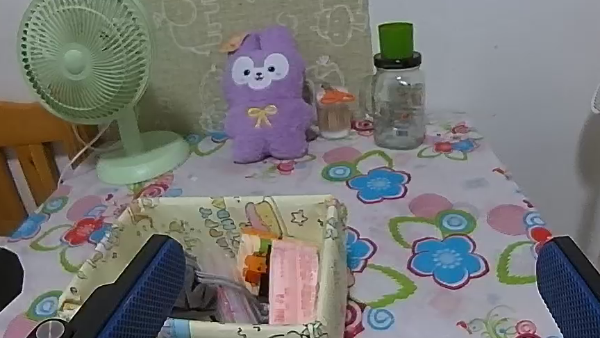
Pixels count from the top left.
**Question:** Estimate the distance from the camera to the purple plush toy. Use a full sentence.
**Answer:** The camera is separated from the purple plush toy by 0.646 meters.

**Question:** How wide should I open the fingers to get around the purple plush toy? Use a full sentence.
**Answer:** The estimated width of the purple plush toy is 0.127 meters.

